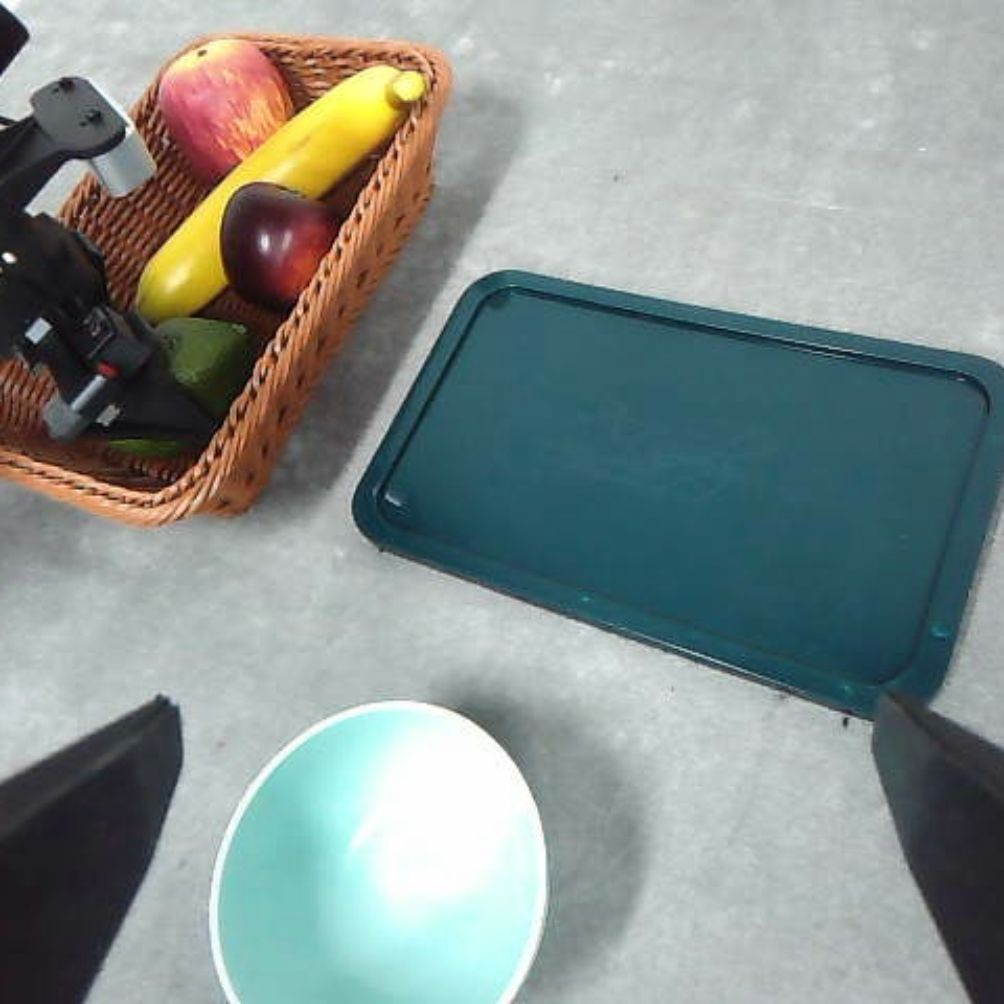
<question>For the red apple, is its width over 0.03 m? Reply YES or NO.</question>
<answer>YES</answer>
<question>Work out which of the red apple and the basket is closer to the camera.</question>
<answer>the basket</answer>
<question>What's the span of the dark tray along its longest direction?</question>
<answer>approx. 0.268 m</answer>
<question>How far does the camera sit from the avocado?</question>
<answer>approx. 0.449 m</answer>
